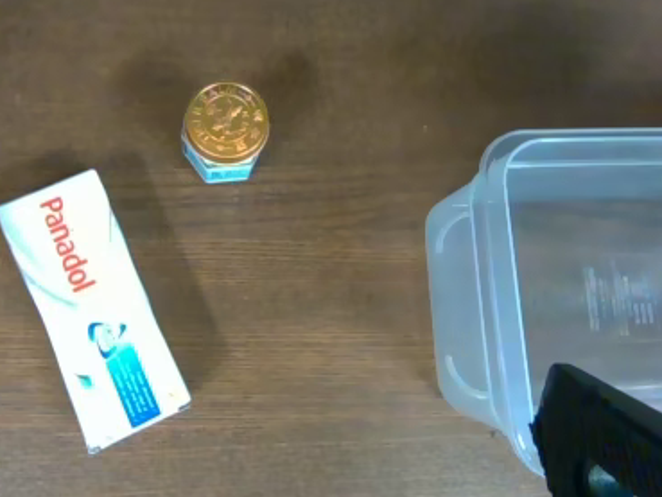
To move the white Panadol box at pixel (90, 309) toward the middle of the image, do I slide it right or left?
Right.

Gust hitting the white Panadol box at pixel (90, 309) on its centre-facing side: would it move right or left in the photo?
Left.

